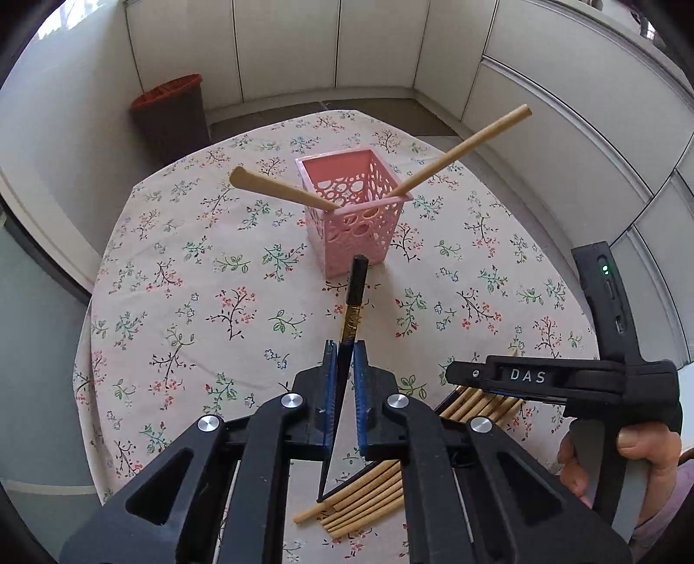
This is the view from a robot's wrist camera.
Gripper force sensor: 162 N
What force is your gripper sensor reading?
162 N
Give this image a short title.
Sorting chopsticks on a flowery table
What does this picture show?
It shows my gripper holding a black chopstick over a flowery tablecloth, with a pink basket and more chopsticks on the table.
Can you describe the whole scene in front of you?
My gripper is holding a black chopstick with a gold-coloured band above a table covered in a flowery cloth. A pink openwork basket on the table has two wooden sticks leaning in it, and a bundle of chopsticks lies near my jaws. Pale panels surround the table, a dark reddish-brown pot stands behind it, and a person's hand grips a black handle on the right.
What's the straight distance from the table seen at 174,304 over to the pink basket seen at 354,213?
about 8.4 in
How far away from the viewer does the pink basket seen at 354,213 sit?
about 7.8 in
